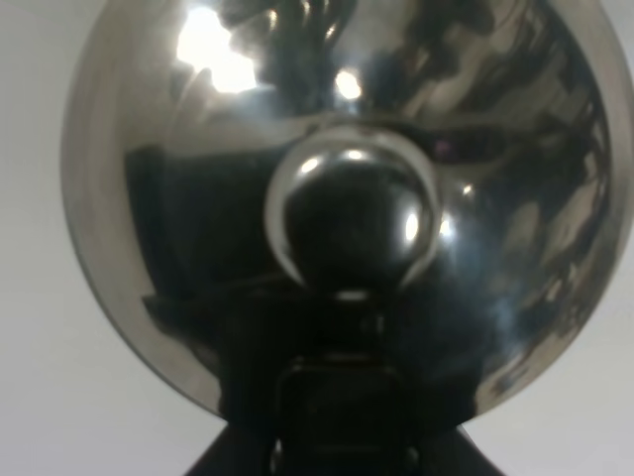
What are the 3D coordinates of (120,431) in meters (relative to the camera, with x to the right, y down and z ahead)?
(-0.102, 0.096, 0.306)

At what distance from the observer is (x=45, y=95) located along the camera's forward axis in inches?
10.87

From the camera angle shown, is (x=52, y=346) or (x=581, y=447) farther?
(x=581, y=447)

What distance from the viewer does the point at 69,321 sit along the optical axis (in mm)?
286

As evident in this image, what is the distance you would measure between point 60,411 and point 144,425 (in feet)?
0.145

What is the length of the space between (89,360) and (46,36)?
0.152m

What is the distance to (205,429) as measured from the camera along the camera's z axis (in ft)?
1.067

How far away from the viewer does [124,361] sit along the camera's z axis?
30.2cm

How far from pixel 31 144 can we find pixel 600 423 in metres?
0.317

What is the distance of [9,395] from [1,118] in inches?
4.80

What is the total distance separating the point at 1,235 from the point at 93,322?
0.058 metres

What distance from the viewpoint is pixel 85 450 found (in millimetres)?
294

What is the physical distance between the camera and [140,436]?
1.021 ft

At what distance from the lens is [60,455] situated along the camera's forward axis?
286mm

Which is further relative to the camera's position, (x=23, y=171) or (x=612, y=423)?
(x=612, y=423)

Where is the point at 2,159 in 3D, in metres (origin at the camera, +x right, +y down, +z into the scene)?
(-0.140, -0.036, 0.265)

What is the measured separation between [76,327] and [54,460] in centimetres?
6.2

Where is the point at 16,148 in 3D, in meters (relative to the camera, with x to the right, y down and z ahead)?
(-0.135, -0.042, 0.269)

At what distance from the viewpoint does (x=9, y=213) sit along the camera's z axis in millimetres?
267

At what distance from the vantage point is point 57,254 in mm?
282
